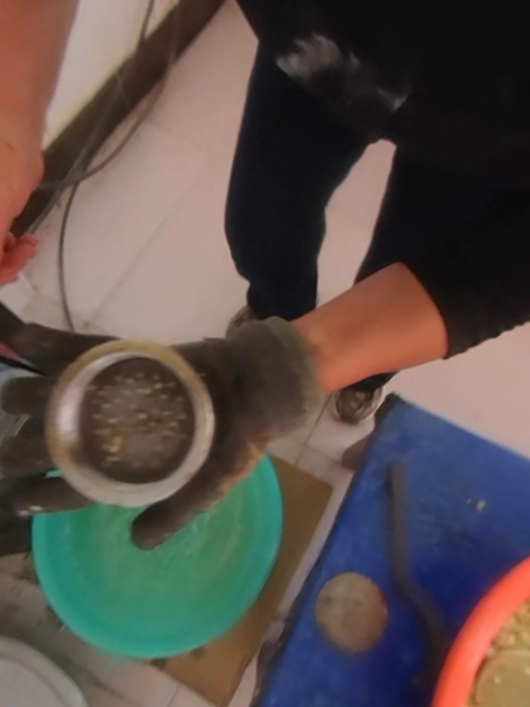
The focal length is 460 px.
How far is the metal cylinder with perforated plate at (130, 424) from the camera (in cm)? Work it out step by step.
Endpoints: (44, 424), (215, 424)
Physical size ≈ 11.5 cm
Size in pixels = 215 - 44 = 171 px
Distance from the camera = focal length * physical size / size in pixels = 460 * 11.5 / 171 = 30.9 cm
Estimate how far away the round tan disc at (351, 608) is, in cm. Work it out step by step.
Endpoints: (352, 572), (352, 653)
Physical size ≈ 9.7 cm
Size in pixels = 653 - 572 = 81 px
Distance from the camera = focal length * physical size / size in pixels = 460 * 9.7 / 81 = 55.1 cm
